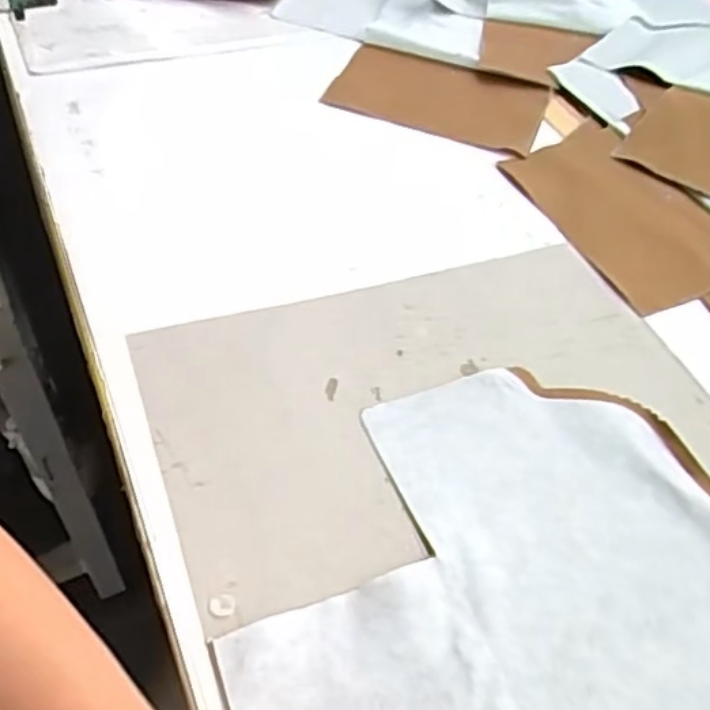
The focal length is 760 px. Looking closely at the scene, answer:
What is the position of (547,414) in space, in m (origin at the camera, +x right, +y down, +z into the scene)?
(0.127, 0.039, 0.498)

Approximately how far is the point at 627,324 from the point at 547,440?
136mm

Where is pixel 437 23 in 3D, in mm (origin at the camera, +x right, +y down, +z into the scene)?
(91, -363, 839)

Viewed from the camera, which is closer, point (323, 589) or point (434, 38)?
point (323, 589)

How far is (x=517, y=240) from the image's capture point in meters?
0.615

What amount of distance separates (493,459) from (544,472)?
0.109 feet

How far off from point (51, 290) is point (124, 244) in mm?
613

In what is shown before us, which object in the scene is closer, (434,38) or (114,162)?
(114,162)

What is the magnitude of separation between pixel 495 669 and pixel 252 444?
0.191 metres

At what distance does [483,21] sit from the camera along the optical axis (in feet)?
2.748

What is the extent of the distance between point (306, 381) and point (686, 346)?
0.280 meters

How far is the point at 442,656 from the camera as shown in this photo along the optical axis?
0.390 meters

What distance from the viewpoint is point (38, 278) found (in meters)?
1.162

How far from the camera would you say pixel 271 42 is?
780 millimetres

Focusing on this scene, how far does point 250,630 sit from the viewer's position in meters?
0.387

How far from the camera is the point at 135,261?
608 mm

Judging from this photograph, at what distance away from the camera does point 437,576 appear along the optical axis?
1.364ft

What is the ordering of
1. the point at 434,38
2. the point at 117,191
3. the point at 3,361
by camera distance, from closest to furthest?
the point at 117,191 < the point at 3,361 < the point at 434,38

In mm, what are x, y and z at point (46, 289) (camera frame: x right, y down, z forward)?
(-464, -99, 1161)

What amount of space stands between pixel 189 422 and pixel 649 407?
0.989 feet

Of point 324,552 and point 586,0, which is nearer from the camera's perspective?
point 324,552

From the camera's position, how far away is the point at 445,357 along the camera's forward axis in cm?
52.8

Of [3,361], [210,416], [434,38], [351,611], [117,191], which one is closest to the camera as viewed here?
[351,611]
